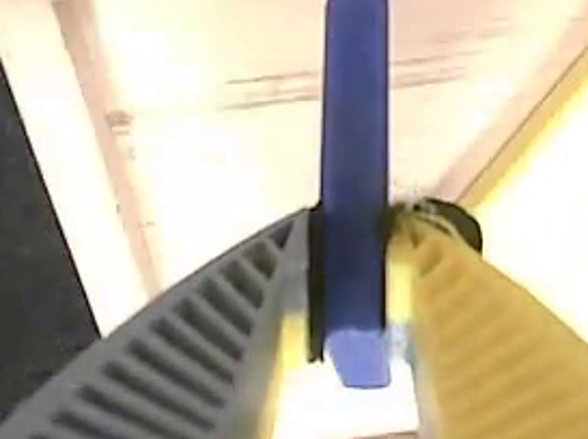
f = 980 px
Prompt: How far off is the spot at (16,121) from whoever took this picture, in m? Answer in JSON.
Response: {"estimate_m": 0.158}

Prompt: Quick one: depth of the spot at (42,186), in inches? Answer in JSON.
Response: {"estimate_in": 6.5}

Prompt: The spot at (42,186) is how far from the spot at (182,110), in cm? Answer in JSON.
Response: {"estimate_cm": 2.7}

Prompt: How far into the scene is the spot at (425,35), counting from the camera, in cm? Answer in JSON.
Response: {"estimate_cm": 14.5}

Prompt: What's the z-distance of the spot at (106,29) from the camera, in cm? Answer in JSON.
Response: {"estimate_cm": 14.9}

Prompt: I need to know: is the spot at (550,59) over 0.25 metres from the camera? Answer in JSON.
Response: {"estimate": false}

